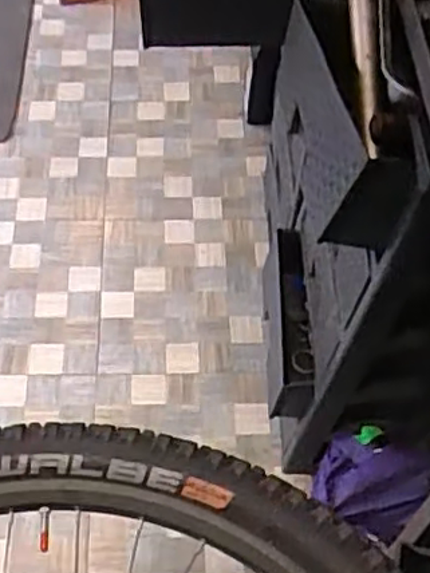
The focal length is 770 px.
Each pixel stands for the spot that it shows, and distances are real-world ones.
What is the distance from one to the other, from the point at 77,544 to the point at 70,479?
70.0 cm

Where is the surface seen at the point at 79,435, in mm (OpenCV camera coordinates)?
(-116, 128, 646)

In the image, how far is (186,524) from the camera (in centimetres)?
61.4

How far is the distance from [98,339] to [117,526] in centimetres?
40.6

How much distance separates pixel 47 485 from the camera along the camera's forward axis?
0.62m

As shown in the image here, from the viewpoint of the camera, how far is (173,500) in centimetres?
61.7

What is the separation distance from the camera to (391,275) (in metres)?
0.92

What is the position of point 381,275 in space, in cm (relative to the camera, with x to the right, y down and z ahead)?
(19.3, -1.1, 92.1)

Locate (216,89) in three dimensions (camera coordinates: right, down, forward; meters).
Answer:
(0.000, -0.485, 1.971)

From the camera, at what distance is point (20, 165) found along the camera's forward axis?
177.7 cm

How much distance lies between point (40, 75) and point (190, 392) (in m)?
0.96

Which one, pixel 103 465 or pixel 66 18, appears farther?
pixel 66 18

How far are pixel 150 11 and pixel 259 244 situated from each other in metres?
0.68

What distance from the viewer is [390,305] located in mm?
964

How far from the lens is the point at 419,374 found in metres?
1.12

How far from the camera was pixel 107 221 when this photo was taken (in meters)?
1.71

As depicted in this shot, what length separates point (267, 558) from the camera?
0.59 meters

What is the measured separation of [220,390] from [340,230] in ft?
2.11

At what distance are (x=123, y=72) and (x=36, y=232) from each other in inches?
21.19
